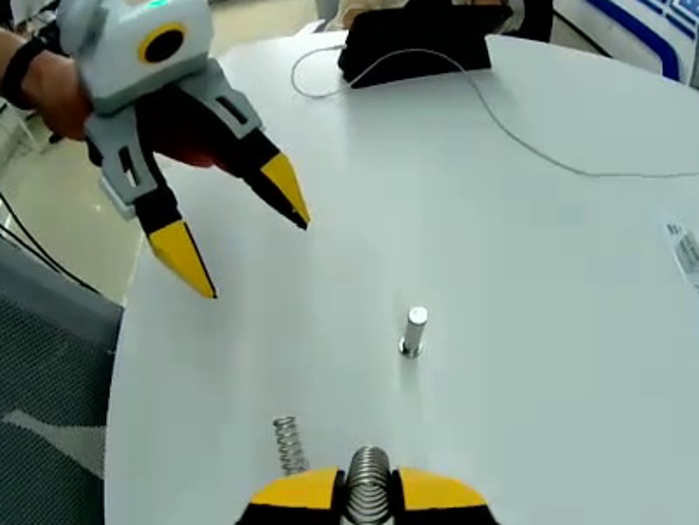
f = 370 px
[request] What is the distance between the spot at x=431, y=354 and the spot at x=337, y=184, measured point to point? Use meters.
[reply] 0.188 m
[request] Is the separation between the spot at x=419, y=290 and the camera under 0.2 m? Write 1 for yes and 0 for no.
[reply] 0
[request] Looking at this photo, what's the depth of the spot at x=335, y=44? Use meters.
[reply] 0.545 m
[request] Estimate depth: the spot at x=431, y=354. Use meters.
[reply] 0.255 m
